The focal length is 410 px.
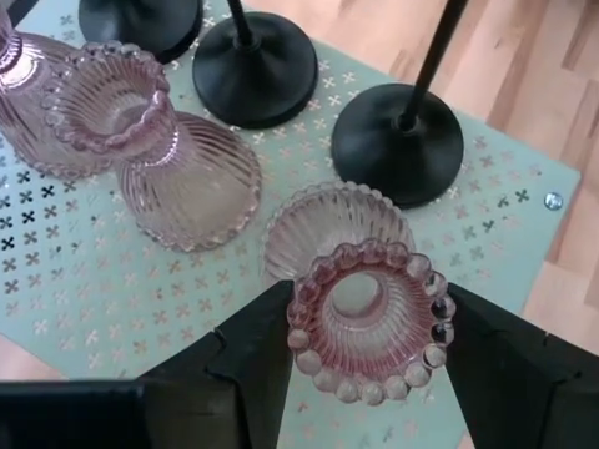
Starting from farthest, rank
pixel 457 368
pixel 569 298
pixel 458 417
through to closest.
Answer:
pixel 569 298, pixel 458 417, pixel 457 368

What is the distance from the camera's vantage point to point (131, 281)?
0.213 m

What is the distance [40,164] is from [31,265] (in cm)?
5.2

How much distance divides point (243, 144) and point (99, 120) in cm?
7.9

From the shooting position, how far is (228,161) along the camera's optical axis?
0.191 m

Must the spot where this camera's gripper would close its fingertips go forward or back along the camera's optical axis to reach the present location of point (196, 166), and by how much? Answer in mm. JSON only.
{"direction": "forward", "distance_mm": 68}

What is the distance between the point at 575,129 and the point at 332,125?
273 millimetres

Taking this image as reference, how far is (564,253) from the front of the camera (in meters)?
0.327

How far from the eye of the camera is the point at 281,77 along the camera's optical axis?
21.4 cm

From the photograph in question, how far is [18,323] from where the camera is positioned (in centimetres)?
20.6

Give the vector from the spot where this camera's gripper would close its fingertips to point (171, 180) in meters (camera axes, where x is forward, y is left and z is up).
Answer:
(0.066, 0.072, 0.039)

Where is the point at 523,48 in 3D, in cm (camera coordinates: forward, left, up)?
(37.3, -21.6, 17.0)

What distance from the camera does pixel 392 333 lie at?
107 millimetres

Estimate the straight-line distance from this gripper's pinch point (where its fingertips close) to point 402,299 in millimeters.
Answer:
10

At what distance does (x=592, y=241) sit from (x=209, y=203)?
0.325 m

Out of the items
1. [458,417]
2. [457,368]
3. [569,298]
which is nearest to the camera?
[457,368]

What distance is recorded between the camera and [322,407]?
0.192 metres

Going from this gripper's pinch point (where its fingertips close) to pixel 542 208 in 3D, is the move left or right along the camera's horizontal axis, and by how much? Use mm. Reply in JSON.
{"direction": "right", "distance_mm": 114}

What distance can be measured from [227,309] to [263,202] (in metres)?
0.058

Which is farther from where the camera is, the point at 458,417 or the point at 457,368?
the point at 458,417

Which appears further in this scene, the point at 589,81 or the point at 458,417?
the point at 589,81

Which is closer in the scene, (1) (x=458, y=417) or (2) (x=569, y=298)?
(1) (x=458, y=417)

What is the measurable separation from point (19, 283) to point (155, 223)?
0.083m

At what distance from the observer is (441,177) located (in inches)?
7.99

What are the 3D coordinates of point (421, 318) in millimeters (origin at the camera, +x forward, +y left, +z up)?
(103, -32, -25)

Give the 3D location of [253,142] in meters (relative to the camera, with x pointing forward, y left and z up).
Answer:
(0.226, 0.025, 0.045)

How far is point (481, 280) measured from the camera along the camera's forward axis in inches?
7.98
